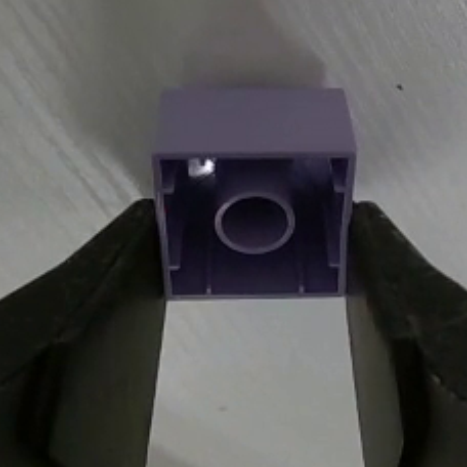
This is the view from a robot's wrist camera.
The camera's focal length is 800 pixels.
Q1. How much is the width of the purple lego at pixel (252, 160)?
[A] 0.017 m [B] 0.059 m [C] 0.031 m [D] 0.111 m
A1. [C] 0.031 m

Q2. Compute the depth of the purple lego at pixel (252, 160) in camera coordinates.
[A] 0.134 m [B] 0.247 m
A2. [A] 0.134 m

